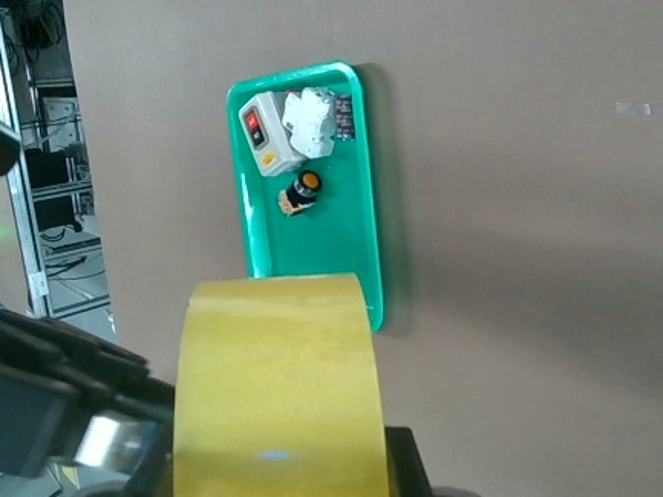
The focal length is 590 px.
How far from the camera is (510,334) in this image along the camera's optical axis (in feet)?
2.060

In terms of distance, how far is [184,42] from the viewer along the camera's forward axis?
0.934 meters

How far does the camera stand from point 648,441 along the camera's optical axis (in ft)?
1.793

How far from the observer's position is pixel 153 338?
127.5 cm

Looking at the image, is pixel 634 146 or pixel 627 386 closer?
pixel 634 146

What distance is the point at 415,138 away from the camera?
657mm

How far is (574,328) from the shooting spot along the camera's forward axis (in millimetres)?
573

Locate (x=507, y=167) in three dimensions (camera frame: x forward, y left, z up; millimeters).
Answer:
(584, -174, 80)

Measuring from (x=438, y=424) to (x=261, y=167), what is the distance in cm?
39.8

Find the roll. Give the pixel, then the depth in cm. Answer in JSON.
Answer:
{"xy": [279, 439], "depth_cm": 15.5}

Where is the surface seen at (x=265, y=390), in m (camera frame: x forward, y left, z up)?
(0.161, 0.018, -0.039)

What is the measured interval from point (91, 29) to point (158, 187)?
35.8 centimetres

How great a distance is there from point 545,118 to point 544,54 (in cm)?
5.8

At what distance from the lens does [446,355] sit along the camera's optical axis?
2.289ft

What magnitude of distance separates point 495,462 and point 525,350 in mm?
154

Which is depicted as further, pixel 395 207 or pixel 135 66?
pixel 135 66

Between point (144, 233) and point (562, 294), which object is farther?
point (144, 233)

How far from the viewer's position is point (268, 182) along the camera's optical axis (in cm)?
84.8
